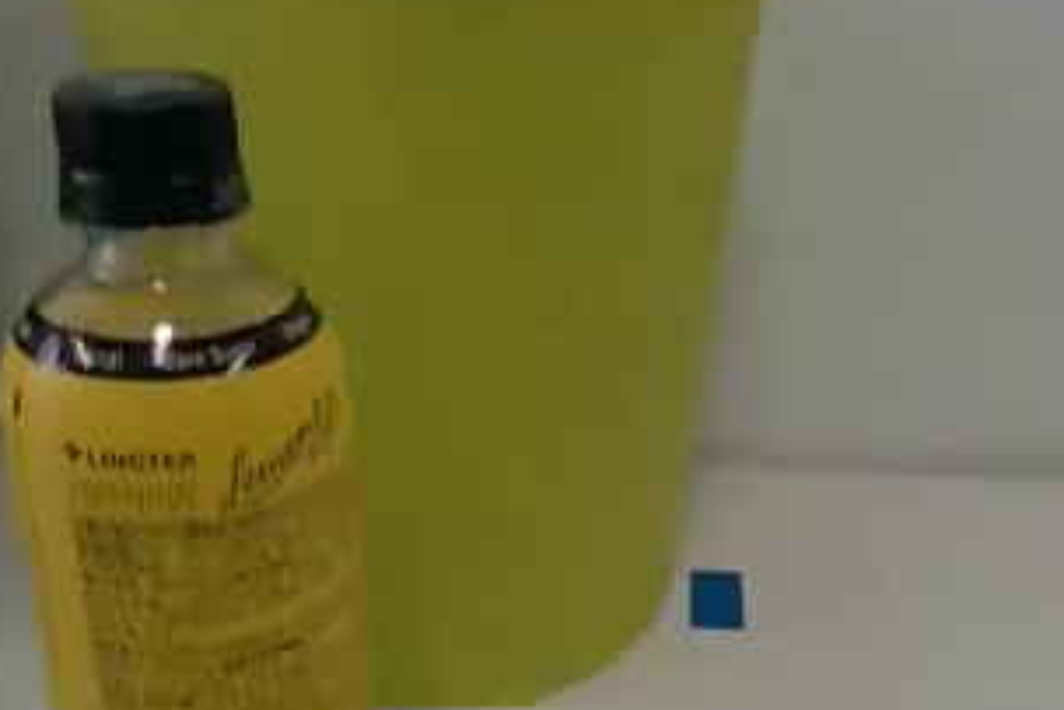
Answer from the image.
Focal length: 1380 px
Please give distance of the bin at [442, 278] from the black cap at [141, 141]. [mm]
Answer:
The distance is about 124 millimetres.
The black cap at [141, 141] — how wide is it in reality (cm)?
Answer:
roughly 2.9 centimetres
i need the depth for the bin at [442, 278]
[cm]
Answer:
34.7 centimetres or so.
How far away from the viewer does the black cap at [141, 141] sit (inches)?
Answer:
Its depth is about 8.9 inches.
